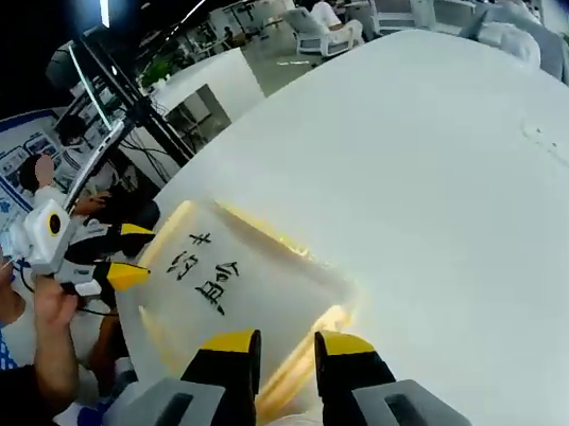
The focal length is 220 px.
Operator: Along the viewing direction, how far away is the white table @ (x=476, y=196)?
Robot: Approx. 6.2in.
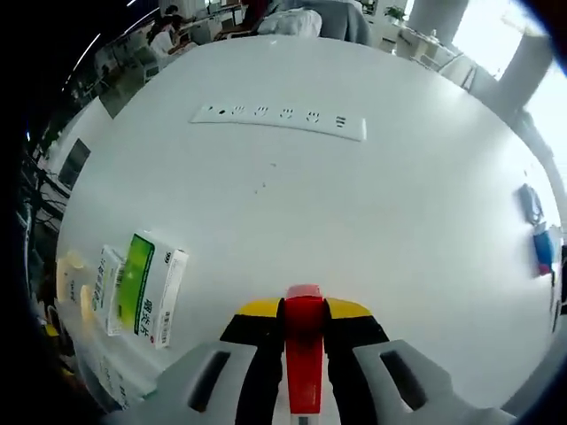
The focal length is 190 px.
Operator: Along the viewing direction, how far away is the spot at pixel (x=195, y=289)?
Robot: Approx. 6.7in.
